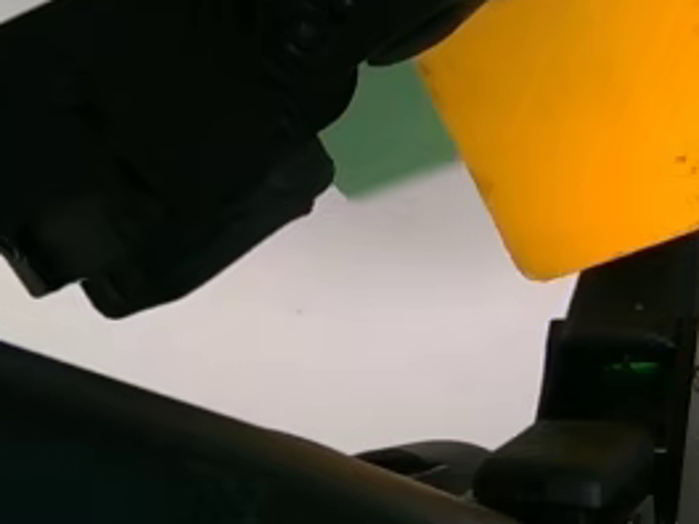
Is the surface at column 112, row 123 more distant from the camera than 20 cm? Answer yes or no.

No

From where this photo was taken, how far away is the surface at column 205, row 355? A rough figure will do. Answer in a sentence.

The surface at column 205, row 355 lies at roughly 43 cm from the camera.

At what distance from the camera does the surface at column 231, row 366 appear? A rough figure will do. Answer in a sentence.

Judging by eye, the surface at column 231, row 366 is 44 cm from the camera.

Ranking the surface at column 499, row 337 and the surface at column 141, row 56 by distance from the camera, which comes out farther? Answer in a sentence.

Of the surface at column 499, row 337 and the surface at column 141, row 56, the one sitting further away is the surface at column 499, row 337.

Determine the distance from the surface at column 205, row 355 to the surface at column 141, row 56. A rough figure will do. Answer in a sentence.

In the real scene, the surface at column 205, row 355 and the surface at column 141, row 56 are separated by 35 cm, point to point.

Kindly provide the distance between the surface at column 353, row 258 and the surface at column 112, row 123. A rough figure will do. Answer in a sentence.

From the surface at column 353, row 258 to the surface at column 112, row 123 it is 29 cm.

